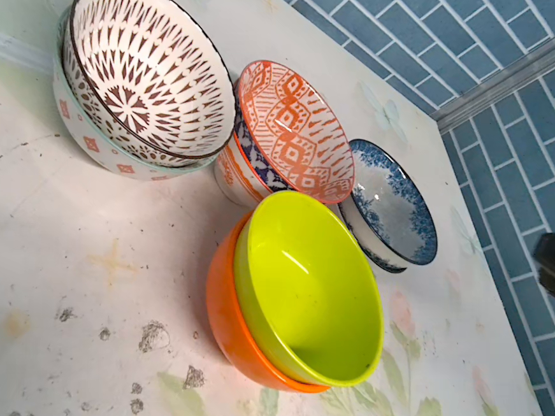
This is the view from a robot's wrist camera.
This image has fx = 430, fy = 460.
From the lens, the surface at (181, 401) is about 0.252 meters away.
The range from the camera to the surface at (459, 269) is 0.653 meters.
In this image, the depth of the surface at (257, 252) is roughly 0.295 meters.
Out of the surface at (284, 350) and the surface at (394, 71), closest to the camera is the surface at (284, 350).
distance from the surface at (459, 269) to the surface at (394, 71) is roughly 0.352 meters
The surface at (302, 214) sits 0.295 meters from the camera.
A straight line from the surface at (284, 350) to the surface at (181, 401) would be 0.076 meters long.
The distance from the surface at (314, 230) to the surface at (302, 214) is 0.015 meters.
